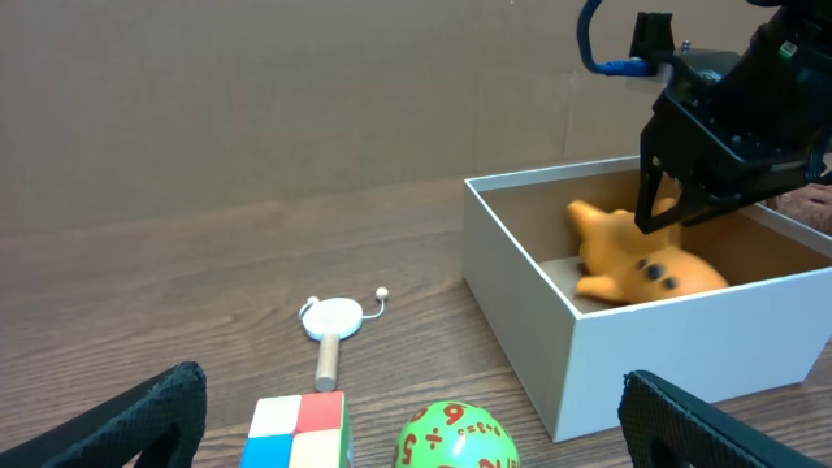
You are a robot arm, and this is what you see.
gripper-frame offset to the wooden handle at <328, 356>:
Left by 7 centimetres, down by 15 centimetres, forward by 17 centimetres.
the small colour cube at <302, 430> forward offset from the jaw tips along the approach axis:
8 centimetres.
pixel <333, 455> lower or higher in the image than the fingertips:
Lower.
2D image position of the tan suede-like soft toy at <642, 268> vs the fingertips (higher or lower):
Higher.
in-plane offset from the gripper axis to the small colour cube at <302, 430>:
Left by 6 centimetres, down by 12 centimetres.
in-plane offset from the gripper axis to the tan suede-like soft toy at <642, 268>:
Right by 17 centimetres, down by 9 centimetres.
